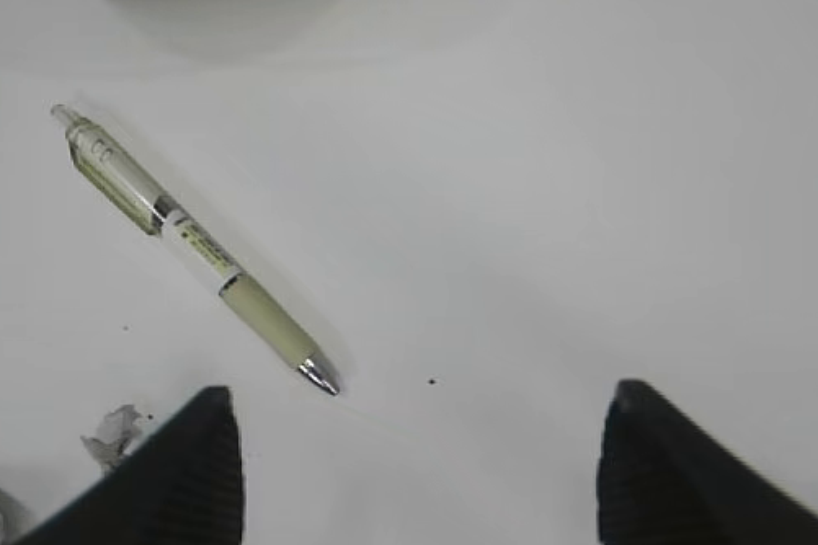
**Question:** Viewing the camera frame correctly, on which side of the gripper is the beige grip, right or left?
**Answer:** Left.

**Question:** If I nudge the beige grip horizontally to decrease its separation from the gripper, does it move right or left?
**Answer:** Right.

